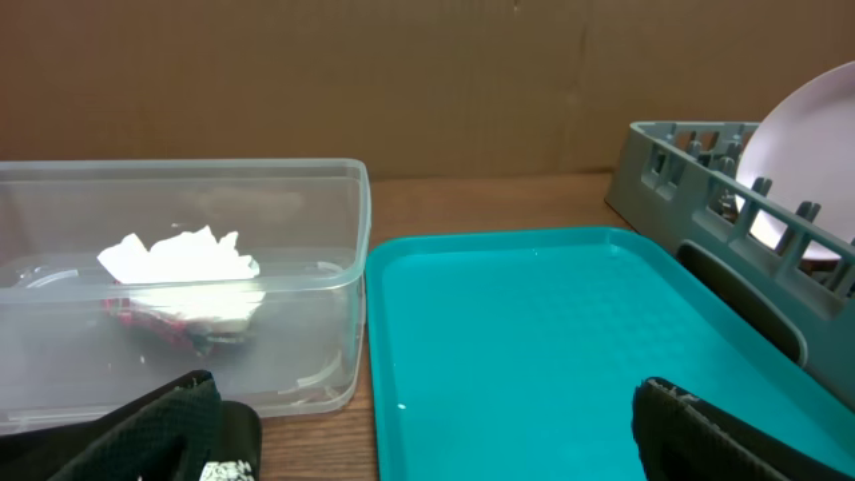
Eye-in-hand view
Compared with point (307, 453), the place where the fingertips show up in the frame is higher.
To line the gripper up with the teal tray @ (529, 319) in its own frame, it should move 0.084 m right and 0.147 m down.
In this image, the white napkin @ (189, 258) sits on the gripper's left.
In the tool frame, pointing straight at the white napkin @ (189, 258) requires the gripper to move down.
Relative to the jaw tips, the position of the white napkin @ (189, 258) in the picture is higher.
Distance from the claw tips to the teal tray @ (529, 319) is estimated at 0.284 m.
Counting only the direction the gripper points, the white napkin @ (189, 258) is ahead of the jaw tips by 0.216 m.
